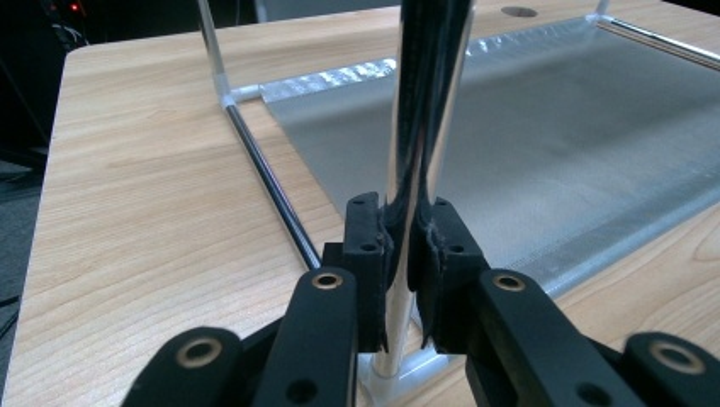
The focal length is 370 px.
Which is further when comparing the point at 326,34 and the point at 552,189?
the point at 326,34

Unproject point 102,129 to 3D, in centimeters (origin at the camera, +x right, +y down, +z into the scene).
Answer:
(-19.7, -5.7, 28.0)

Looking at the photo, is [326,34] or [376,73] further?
[326,34]

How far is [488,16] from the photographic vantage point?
19.71 inches

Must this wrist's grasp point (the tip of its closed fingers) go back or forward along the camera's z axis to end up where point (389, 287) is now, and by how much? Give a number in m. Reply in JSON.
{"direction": "back", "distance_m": 0.020}

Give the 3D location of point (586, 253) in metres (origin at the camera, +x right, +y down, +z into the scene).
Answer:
(0.126, 0.028, 0.205)

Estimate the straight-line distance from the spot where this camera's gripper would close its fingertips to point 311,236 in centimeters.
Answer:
10.3

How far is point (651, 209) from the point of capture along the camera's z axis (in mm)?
232

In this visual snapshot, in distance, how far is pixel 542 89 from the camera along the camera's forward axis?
346 mm

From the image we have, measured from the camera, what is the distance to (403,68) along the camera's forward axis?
0.222ft

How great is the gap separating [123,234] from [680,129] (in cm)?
41.5

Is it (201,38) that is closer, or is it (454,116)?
(454,116)

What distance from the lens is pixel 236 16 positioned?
1535mm

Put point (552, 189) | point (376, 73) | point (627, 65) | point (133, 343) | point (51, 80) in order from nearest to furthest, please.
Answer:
1. point (133, 343)
2. point (552, 189)
3. point (376, 73)
4. point (627, 65)
5. point (51, 80)

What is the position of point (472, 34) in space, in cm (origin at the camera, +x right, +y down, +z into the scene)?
(13.8, -20.8, 45.0)

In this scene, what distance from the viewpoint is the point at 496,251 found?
205 mm

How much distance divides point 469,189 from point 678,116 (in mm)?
226

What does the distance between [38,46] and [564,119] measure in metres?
1.348

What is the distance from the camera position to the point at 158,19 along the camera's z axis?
1421 millimetres

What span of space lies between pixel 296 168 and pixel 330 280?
187 millimetres

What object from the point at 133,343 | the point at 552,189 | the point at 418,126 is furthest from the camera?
the point at 552,189

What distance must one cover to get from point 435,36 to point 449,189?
18.6cm

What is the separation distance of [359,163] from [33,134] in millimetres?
1230

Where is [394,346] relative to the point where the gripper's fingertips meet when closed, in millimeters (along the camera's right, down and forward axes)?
(1, 37, 0)

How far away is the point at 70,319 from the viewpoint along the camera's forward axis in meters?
0.168

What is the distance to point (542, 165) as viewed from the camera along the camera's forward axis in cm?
26.2

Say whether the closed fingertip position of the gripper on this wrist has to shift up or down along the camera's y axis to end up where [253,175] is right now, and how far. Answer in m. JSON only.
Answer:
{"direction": "up", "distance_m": 0.027}
